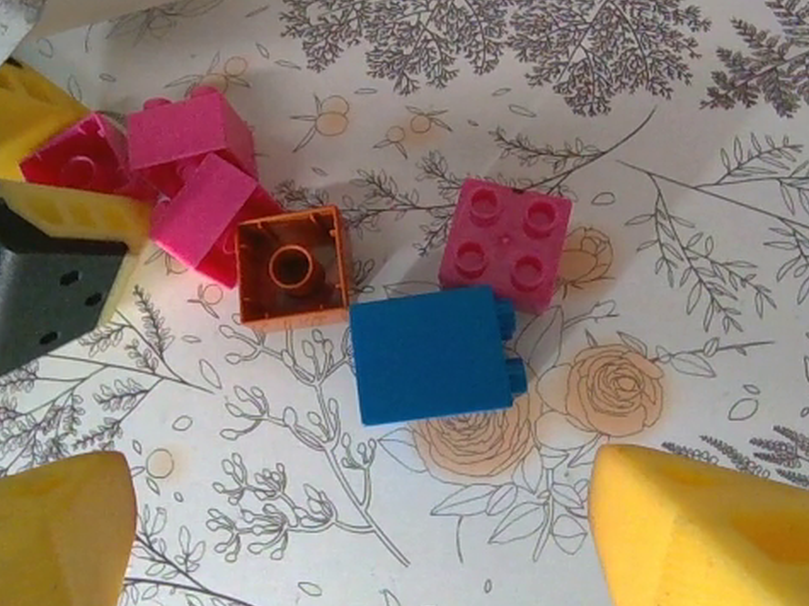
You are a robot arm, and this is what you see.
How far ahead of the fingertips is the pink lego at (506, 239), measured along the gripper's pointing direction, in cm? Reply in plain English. Along the gripper's pointing direction, the pink lego at (506, 239) lies ahead of the fingertips by 9.8 centimeters.
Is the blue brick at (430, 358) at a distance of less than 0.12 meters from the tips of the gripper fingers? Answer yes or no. yes
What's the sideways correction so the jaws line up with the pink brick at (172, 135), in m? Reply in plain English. The horizontal offset in the image from the tool tip to the pink brick at (172, 135) is 0.055 meters to the left.
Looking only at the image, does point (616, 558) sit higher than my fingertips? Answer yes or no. No.
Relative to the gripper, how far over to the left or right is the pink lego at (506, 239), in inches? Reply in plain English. Taken left-right from the claw, the pink lego at (506, 239) is located 1.7 inches to the right.
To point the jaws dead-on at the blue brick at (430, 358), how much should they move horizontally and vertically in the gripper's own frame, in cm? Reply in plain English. To line the gripper up with the blue brick at (430, 358) in its own frame, it should move 1.9 centimeters to the right and 3.0 centimeters down.
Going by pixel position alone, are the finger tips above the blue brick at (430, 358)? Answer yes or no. No.
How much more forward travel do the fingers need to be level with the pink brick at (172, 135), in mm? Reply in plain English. In the pointing direction, the distance still to close between the jaws and the pink brick at (172, 135) is 126 millimeters.
